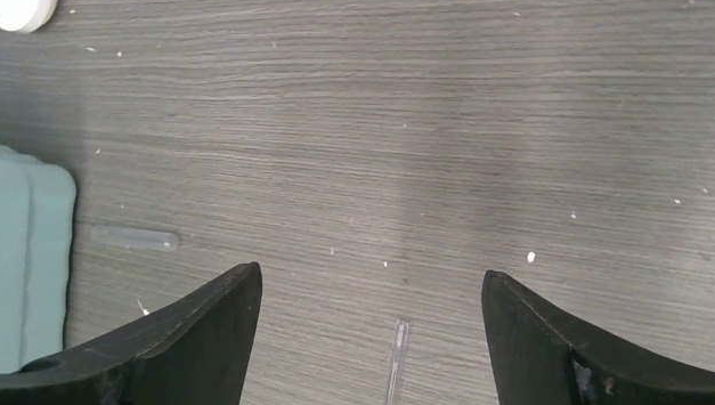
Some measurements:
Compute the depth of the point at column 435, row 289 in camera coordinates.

270 millimeters

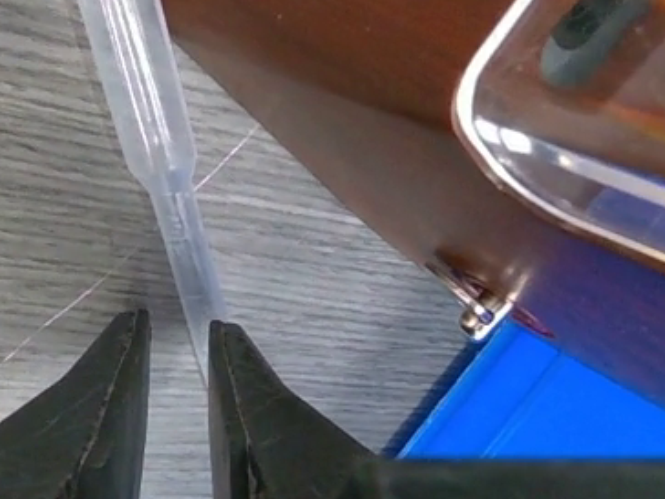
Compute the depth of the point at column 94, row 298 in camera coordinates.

143 millimeters

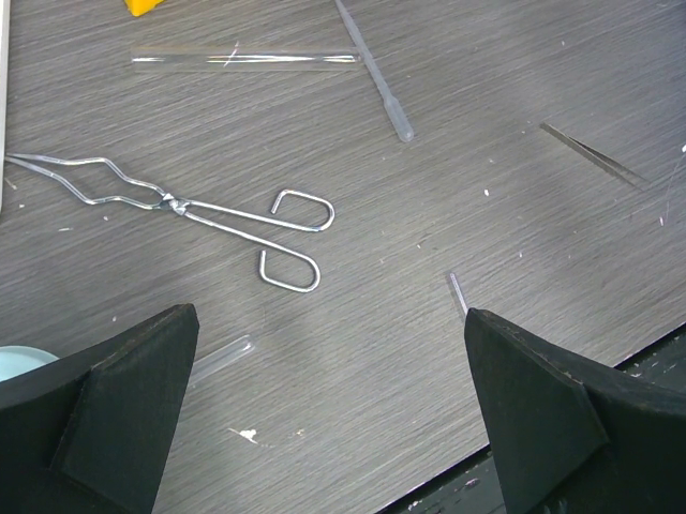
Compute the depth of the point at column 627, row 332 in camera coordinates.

422 millimeters

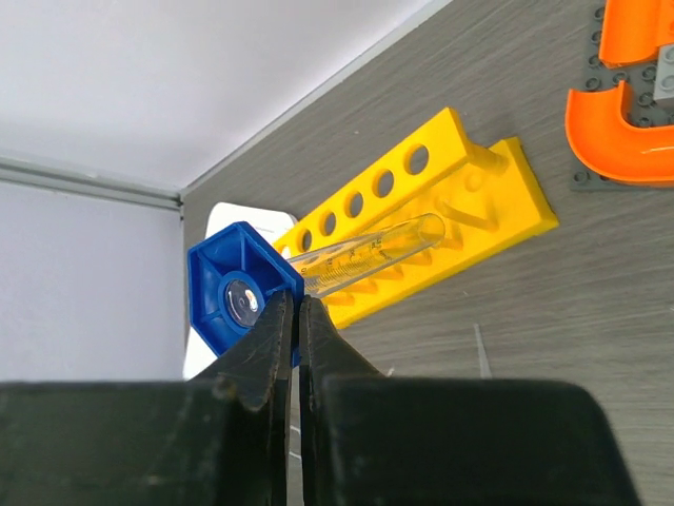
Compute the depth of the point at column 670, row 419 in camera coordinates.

278 millimeters

